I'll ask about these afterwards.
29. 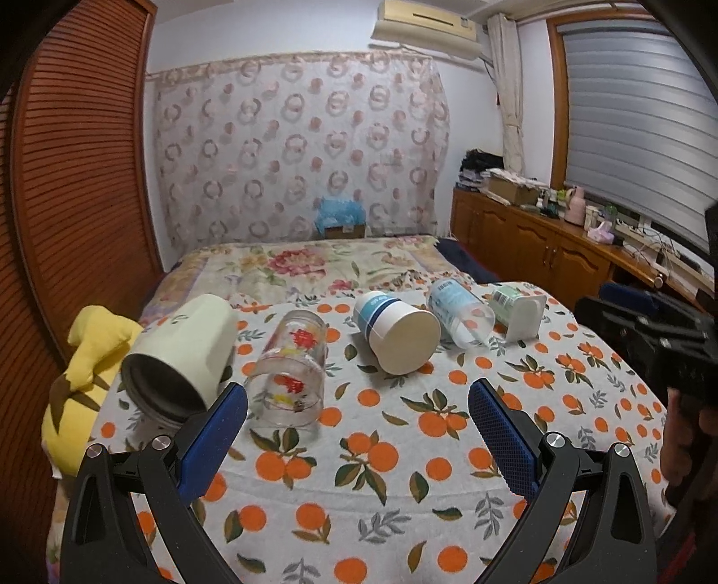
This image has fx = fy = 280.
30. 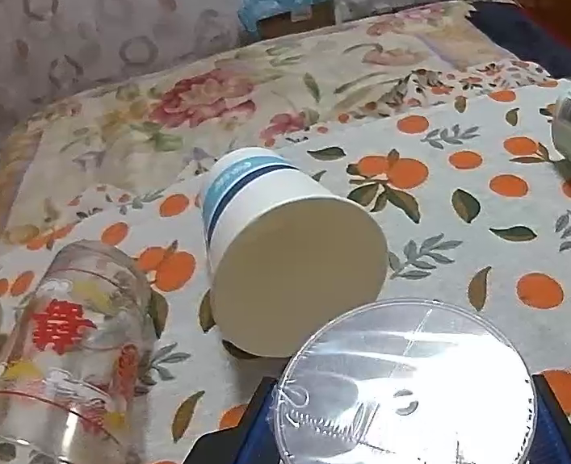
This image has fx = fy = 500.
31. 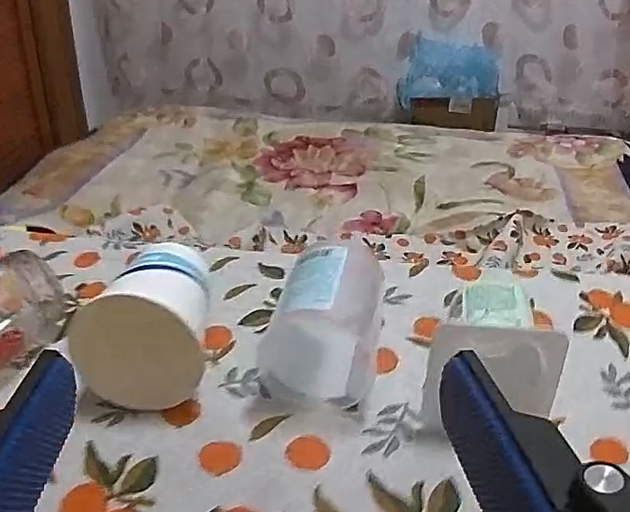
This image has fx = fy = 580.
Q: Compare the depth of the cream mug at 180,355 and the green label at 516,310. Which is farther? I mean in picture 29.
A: the green label
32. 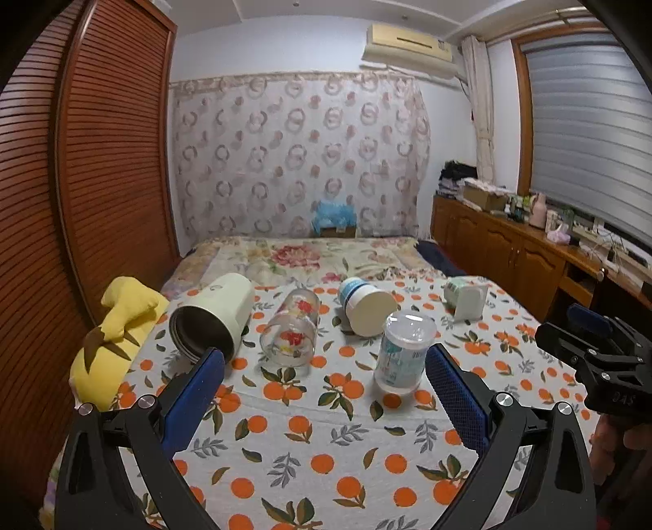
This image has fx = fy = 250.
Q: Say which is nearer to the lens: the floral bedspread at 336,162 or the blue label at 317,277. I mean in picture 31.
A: the blue label
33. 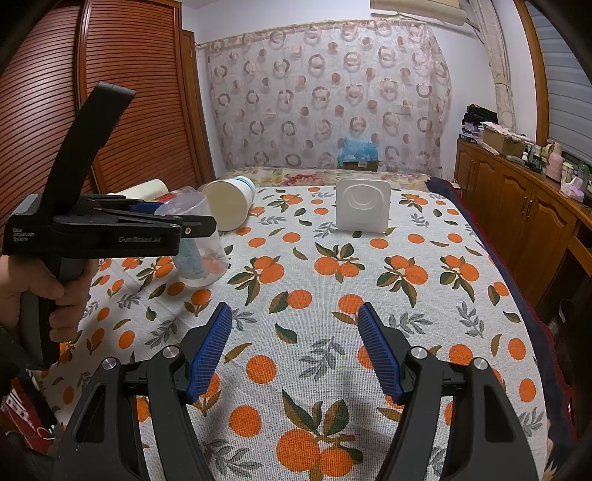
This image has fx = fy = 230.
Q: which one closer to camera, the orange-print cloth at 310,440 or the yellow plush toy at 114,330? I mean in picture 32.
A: the orange-print cloth
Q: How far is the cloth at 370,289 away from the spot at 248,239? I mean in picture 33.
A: 0.159 m
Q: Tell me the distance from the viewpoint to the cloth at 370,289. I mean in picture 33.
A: 0.189 m
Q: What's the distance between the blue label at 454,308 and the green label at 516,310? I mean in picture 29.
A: 0.086 m
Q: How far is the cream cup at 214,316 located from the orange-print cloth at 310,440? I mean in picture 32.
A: 0.162 m
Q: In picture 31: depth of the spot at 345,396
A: 0.292 m
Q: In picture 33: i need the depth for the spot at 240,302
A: 0.192 m
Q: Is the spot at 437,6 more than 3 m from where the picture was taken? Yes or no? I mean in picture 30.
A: no
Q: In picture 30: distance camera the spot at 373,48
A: 1.153 m
